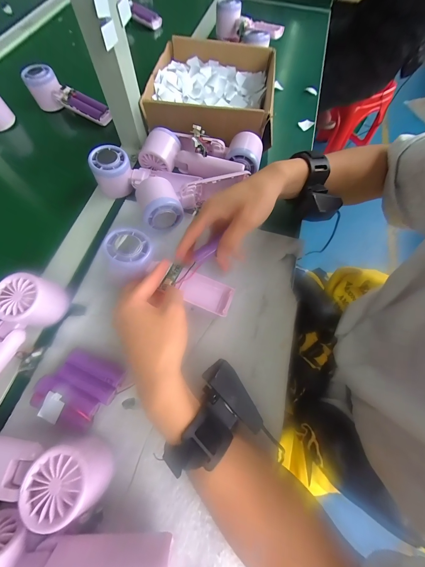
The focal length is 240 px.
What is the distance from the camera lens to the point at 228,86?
0.456 m

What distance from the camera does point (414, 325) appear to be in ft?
0.838

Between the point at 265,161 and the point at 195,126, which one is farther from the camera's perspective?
the point at 265,161

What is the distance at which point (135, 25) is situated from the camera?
0.612 meters

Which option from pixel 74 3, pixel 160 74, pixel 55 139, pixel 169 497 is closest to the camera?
pixel 169 497

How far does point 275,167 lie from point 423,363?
0.254 m

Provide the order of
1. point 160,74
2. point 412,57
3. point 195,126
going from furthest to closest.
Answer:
point 412,57 → point 160,74 → point 195,126

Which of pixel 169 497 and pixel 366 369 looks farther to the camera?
pixel 366 369

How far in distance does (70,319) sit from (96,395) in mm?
105

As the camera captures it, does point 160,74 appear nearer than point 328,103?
Yes

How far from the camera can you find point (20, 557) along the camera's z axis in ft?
0.585

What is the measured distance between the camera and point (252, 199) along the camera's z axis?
26.0 cm

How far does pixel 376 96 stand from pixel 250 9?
0.728 metres

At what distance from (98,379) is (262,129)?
43.2 cm

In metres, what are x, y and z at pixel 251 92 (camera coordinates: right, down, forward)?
(0.077, -0.376, 0.466)

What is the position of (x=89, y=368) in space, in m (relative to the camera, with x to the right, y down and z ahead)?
(-0.135, 0.093, 0.260)

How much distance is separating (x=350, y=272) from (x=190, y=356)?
30.9 cm

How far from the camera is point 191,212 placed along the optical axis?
357mm

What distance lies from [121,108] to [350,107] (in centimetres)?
118.4

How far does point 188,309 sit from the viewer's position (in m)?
0.306

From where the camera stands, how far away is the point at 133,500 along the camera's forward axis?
0.218m

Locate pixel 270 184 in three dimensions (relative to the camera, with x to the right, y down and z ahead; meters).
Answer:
(0.065, -0.111, 0.266)

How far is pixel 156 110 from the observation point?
37.7 centimetres
